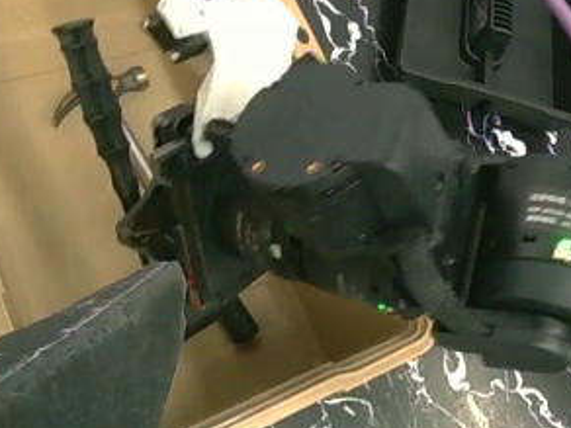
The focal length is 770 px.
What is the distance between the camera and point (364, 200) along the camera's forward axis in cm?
27.4

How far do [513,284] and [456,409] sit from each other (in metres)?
0.374

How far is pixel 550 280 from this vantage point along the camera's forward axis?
276mm

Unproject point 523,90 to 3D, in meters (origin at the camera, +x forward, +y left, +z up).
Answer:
(0.767, -0.248, 0.129)

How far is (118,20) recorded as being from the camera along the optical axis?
2.244 feet

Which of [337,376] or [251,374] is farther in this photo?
[251,374]

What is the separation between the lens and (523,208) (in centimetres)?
29.4

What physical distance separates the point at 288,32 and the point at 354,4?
42.7cm

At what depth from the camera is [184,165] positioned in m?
0.354

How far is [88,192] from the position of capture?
61.9 centimetres

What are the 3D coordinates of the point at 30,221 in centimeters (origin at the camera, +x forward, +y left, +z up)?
(60.0, 18.5, -0.5)

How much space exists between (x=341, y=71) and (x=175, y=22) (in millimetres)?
89

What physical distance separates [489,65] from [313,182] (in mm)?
554

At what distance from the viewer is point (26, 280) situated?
1.915ft

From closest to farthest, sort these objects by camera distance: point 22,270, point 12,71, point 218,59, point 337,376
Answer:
point 218,59 → point 337,376 → point 22,270 → point 12,71

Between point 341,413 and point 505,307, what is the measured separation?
34.2 centimetres

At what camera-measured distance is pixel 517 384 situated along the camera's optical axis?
2.116 ft

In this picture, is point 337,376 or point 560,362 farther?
point 337,376

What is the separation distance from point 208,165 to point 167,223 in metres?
0.080

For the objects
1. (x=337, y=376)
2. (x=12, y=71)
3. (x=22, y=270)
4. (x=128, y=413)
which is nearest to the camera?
(x=128, y=413)

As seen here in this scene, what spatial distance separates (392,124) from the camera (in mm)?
258

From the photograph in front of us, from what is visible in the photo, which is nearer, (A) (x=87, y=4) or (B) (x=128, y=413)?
(B) (x=128, y=413)

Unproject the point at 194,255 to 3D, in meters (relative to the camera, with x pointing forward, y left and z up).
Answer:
(0.380, 0.042, -0.019)
